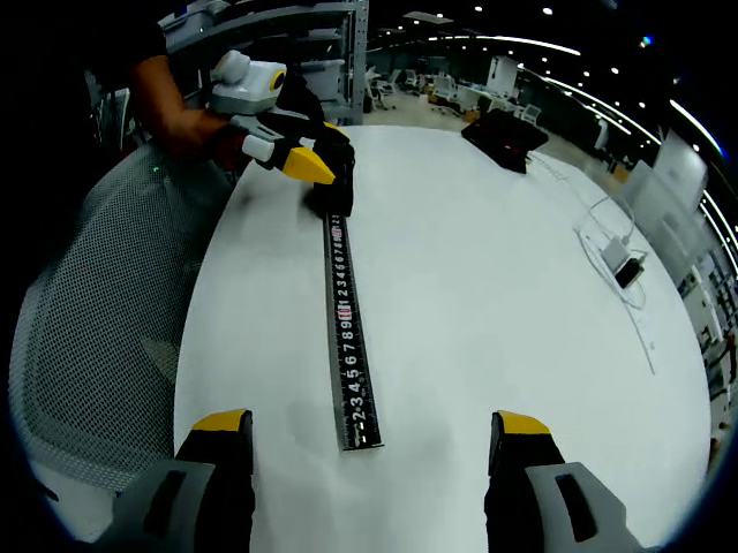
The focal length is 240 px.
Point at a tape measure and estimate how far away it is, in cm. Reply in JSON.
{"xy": [358, 421], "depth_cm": 14.0}
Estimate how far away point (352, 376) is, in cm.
15.9
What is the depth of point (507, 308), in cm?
20.7
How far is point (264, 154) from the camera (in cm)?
19.0
